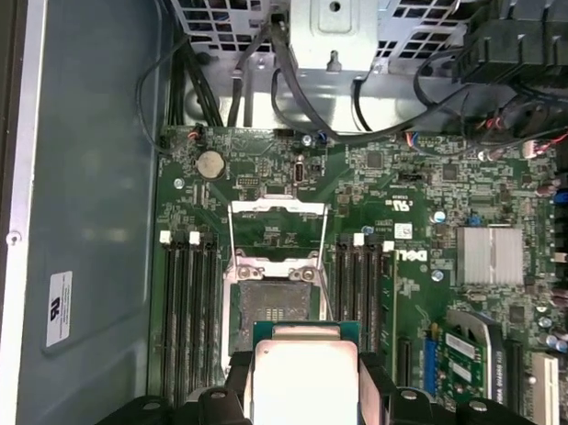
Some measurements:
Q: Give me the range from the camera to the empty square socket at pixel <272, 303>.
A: 264 mm
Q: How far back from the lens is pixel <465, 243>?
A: 261 mm
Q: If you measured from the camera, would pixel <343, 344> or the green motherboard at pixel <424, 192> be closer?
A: Pixel <343, 344>
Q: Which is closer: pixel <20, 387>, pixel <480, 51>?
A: Pixel <20, 387>
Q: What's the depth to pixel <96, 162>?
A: 185 mm
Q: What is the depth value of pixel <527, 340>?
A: 270 mm
